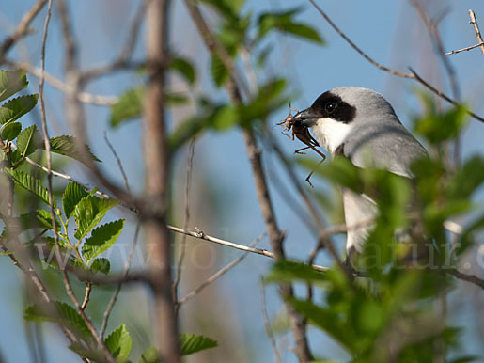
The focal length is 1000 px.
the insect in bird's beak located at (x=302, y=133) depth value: 0.511 m
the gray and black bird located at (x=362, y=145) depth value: 0.453 m
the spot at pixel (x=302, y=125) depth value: 0.509 m
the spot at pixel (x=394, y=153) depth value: 0.441 m
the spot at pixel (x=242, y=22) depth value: 0.289 m
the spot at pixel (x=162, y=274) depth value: 0.265 m
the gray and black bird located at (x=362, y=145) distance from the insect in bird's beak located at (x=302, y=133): 0.064 m
